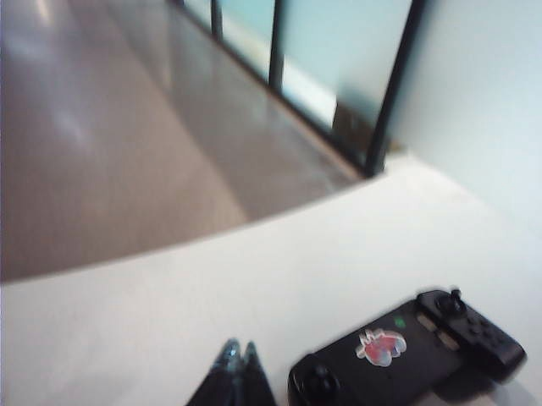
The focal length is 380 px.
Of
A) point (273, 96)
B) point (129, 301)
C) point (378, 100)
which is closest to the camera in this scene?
point (129, 301)

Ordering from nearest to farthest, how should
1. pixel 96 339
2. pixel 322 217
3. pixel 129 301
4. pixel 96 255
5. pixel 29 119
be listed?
1. pixel 96 339
2. pixel 129 301
3. pixel 322 217
4. pixel 96 255
5. pixel 29 119

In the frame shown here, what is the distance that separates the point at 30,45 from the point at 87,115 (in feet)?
3.914

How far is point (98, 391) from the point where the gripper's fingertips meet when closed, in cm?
29.8

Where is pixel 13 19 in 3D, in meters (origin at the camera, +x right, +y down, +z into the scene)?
(-2.200, -1.544, 3.182)

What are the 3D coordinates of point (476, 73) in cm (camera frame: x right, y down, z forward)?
(66.3, -43.9, 129.4)

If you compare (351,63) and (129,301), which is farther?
(351,63)

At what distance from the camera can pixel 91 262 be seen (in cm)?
137.7

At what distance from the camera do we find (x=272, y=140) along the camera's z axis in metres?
2.165

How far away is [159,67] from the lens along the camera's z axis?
9.082 feet

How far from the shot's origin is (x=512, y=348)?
0.347 m

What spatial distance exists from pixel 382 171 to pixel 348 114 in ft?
1.193

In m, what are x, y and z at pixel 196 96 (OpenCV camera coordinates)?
(-0.522, -0.691, 2.475)

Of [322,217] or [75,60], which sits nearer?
[322,217]

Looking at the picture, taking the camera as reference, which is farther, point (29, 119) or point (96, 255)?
point (29, 119)

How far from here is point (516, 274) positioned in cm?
49.2

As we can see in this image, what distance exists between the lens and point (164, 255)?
0.451m

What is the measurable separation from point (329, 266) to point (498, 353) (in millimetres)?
192

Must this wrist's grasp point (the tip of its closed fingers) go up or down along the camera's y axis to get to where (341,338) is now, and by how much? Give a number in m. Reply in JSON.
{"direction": "down", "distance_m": 0.090}

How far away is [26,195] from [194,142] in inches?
31.70

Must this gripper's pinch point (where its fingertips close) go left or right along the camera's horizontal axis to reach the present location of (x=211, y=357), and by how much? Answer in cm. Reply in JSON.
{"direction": "left", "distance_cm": 5.3}

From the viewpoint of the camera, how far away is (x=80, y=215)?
1.548 metres

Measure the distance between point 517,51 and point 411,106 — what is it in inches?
18.78

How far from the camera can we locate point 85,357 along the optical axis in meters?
0.348

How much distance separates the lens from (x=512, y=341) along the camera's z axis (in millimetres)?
355

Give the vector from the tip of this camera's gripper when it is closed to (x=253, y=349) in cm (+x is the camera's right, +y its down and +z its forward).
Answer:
(-1.4, 10.3, 27.7)

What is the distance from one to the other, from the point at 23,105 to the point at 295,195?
162.3 cm
